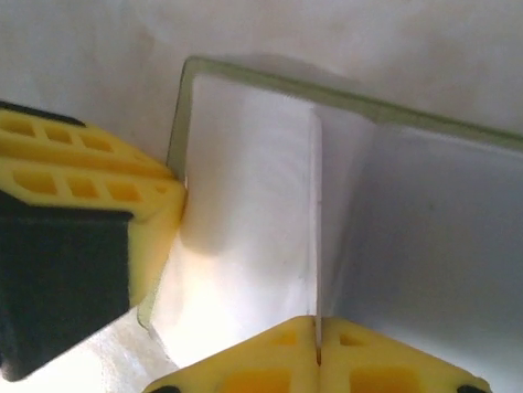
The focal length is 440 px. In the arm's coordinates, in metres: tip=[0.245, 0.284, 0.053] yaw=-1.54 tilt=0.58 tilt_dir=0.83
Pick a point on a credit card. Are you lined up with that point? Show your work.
Credit card: at (317, 205)
Where the gripper would land: (374, 285)
Gap right in the image ≈ -0.016 m
Gap up in the image ≈ 0.024 m
Image right, in the arm's axes = (cos(yaw), sin(yaw)) = (cos(-1.54), sin(-1.54)) = (0.031, -1.000)
Image up, in the arm's axes = (-sin(yaw), cos(yaw)) = (1.000, 0.031)
Move = gap right × image right + gap up × image up = -0.016 × (0.031, -1.000) + 0.024 × (1.000, 0.031) = (0.024, 0.017) m
Target = tip + move = (0.245, 0.284) + (0.024, 0.017) = (0.269, 0.301) m
Length of the move = √(0.024² + 0.017²) = 0.029 m
Lined up (within 0.02 m)? 0.029 ≥ 0.02, so no
